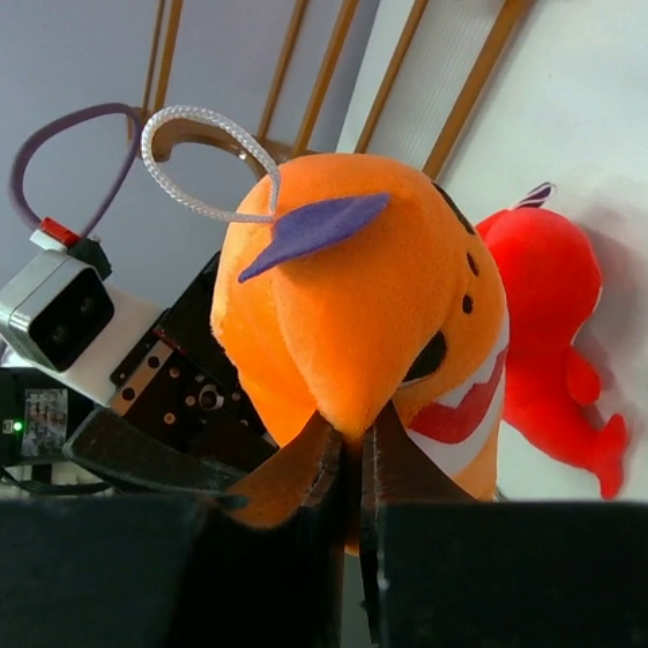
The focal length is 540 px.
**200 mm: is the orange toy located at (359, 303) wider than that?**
No.

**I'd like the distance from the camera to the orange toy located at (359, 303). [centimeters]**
11.9 cm.

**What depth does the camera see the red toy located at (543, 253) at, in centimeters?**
36.3 cm.

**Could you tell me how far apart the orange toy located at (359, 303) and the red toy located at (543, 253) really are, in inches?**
10.8 in.

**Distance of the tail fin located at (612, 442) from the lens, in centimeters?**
38.0 cm.

